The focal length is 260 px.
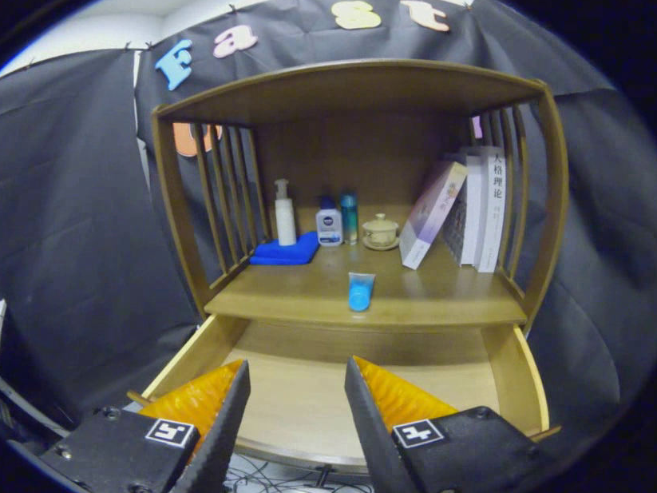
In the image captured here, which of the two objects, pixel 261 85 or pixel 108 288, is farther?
pixel 108 288

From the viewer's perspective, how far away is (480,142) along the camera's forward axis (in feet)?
1.405

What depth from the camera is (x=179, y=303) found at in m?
1.215

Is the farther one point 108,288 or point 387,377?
point 108,288

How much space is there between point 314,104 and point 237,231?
1.158ft

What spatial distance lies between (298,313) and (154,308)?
1.122m

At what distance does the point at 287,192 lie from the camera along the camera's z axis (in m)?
0.653

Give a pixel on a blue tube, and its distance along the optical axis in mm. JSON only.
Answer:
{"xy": [360, 291], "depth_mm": 365}

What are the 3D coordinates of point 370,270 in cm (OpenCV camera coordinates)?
(8.3, 5.3, 49.7)

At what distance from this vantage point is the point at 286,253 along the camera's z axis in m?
0.565

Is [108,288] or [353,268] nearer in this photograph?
[353,268]

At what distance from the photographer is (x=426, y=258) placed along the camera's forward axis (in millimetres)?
527

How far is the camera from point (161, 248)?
1105 mm

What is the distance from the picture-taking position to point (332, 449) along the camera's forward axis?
23.2cm

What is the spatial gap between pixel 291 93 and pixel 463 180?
335 mm

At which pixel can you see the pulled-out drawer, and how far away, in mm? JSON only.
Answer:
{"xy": [296, 405], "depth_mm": 314}

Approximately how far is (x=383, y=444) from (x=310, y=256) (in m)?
0.518

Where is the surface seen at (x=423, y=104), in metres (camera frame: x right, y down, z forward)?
(0.198, -0.328, 0.411)

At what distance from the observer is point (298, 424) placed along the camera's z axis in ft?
0.910
